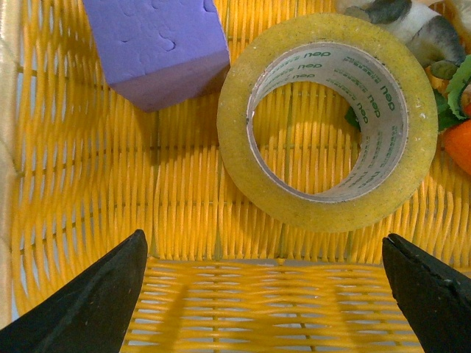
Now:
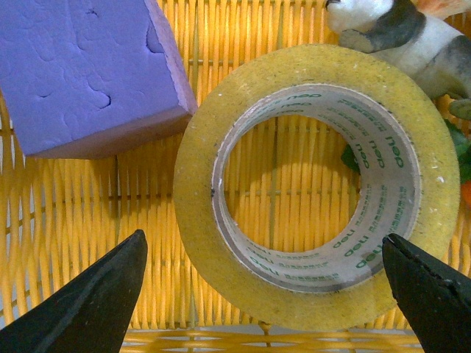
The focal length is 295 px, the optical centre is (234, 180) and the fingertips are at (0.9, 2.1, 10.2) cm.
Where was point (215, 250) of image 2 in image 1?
[248, 165]
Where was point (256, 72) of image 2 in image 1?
[282, 32]
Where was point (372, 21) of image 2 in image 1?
[370, 3]
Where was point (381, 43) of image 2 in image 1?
[377, 17]
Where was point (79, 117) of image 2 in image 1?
[151, 57]
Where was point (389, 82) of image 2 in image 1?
[383, 42]
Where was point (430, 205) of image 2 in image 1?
[415, 135]
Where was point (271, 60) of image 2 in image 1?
[293, 24]
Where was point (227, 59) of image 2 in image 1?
[252, 36]
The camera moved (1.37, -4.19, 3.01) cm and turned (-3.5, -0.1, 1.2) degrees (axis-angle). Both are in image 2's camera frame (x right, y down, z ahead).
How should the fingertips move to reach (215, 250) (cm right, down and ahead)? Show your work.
In image 1: (248, 165)
Lens distortion: small
Without the rotation = (248, 165) rotated by (3.5, 0.1, -1.2) degrees = (248, 147)
Shift in y = 147 - 250 = -103 px
Pixels from centre = 147 - 180 = -33 px
Depth = (focal length * move down - pixels from centre * move ahead) / shift = (295 * (-4.19) - (-33) * 3.01) / (-103) = (-1236.05 - (-99.33)) / (-103) = -1136.72 / (-103) = 11.0 cm
Right of the camera = (x - centre x) * depth / focal length = (215 - 234) * 11.0 / 295 = -0.7 cm
Down from the camera = (y - centre y) * depth / focal length = (250 - 180) * 11.0 / 295 = 2.6 cm
From the fingertips = (right, down, depth) - fingertips = (-0.7, 2.6, 11.0) - (0.9, 2.1, 10.2) = (-1.6, 0.5, 0.8) cm
Between the fingers? maybe
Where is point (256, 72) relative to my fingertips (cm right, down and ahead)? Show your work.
In image 1: (282, 32)
Lens distortion: small
Without the rotation = (282, 32) rotated by (3.5, 0.1, -1.2) degrees = (281, 8)
Shift in y = 8 - 72 = -64 px
Pixels from centre = 8 - 180 = -172 px
Depth = (focal length * move down - pixels from centre * move ahead) / shift = (295 * (-4.19) - (-172) * 3.01) / (-64) = (-1236.05 - (-517.72)) / (-64) = -718.33 / (-64) = 11.2 cm
Right of the camera = (x - centre x) * depth / focal length = (256 - 234) * 11.2 / 295 = 0.8 cm
Down from the camera = (y - centre y) * depth / focal length = (72 - 180) * 11.2 / 295 = -4.1 cm
From the fingertips = (right, down, depth) - fingertips = (0.8, -4.1, 11.2) - (0.9, 2.1, 10.2) = (-0.1, -6.2, 1.0) cm
Between the fingers? no
